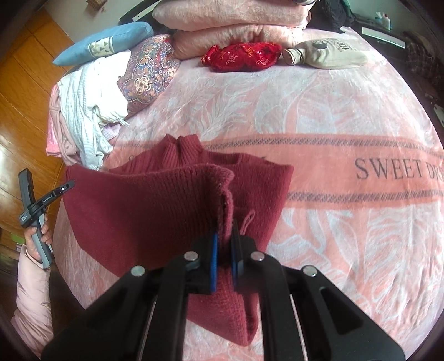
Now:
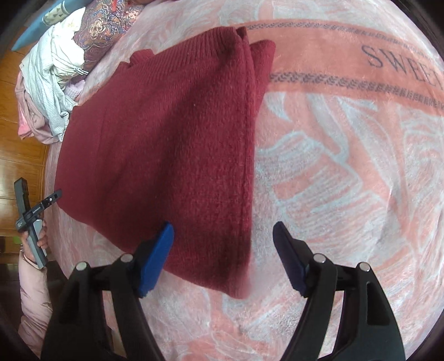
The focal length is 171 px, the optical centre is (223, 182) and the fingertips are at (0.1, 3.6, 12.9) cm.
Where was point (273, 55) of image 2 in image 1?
[290, 178]
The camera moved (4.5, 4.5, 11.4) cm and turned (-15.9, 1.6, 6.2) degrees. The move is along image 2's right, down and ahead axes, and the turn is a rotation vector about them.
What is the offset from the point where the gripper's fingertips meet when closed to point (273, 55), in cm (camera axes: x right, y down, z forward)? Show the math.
In image 1: (290, 178)
Lens distortion: too large to triangulate
Estimated depth ≈ 13.5 cm
Right of the camera ≈ 5.1 cm
Down from the camera ≈ -13.1 cm
From the fingertips = (right, down, depth) − fingertips = (5.1, -13.1, 13.5) − (0.1, 3.6, 12.9) = (5.0, -16.7, 0.6) cm
Is that point where the fingertips would close? no
